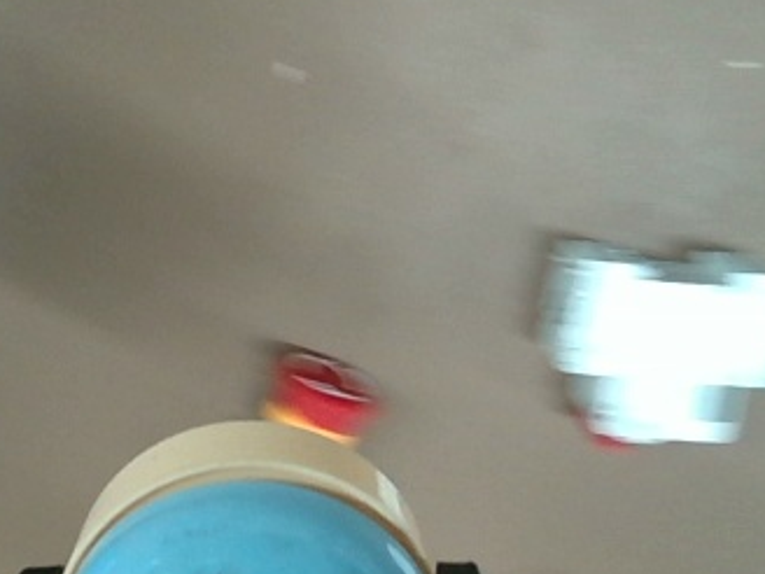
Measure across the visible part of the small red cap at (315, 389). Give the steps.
True size ≈ 4.1 cm
Endpoints: (276, 376), (378, 410)
Size in the image = sqrt((378 - 276)^2 + (410 - 376)^2) = 108 px
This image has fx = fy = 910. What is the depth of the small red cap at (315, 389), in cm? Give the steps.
Distance from the camera = focal length * true size / size in the image = 910 * 4.1 / 108 = 34.5 cm
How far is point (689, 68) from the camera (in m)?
0.329
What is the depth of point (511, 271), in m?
0.350
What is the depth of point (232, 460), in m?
0.137
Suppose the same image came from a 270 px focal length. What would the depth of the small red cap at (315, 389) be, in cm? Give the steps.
Distance from the camera = focal length * true size / size in the image = 270 * 4.1 / 108 = 10.2 cm
